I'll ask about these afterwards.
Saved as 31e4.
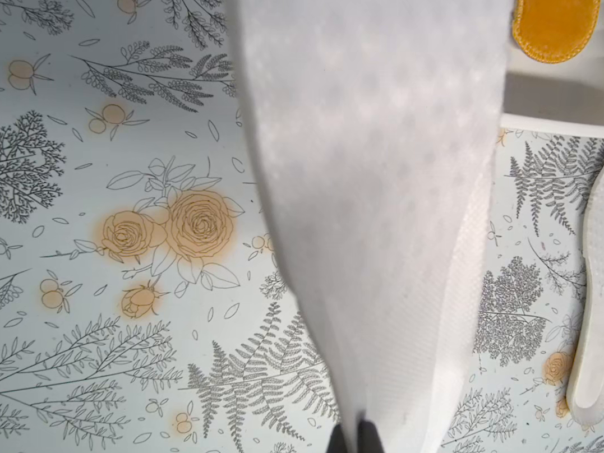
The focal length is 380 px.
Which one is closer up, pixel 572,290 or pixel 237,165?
Pixel 237,165

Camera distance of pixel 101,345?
24.9 centimetres

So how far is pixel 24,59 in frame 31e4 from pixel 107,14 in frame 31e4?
4.9 centimetres

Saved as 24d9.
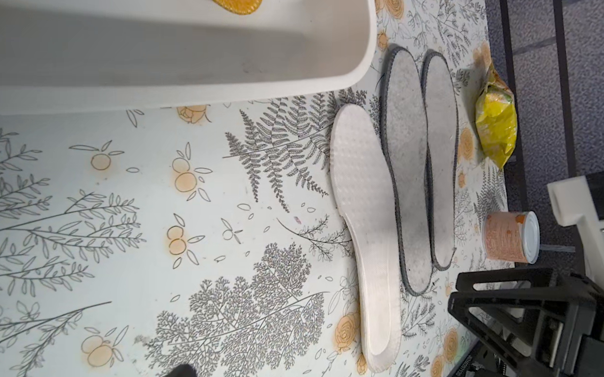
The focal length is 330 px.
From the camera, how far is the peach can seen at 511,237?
44.5 centimetres

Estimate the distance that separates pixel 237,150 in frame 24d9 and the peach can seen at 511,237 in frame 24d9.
42.2 centimetres

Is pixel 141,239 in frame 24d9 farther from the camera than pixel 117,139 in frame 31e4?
No

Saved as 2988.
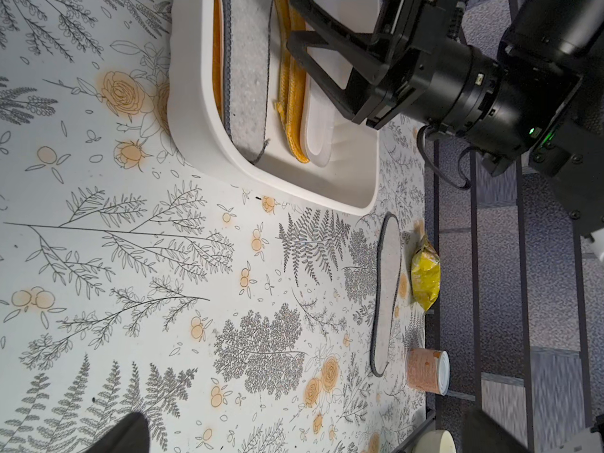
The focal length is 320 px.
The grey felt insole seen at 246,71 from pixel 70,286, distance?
22.9 centimetres

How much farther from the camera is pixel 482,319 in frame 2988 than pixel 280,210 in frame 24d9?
45.8 centimetres

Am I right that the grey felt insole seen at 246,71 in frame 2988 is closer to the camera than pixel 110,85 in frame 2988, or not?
No

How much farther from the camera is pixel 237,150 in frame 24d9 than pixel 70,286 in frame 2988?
4.6 centimetres

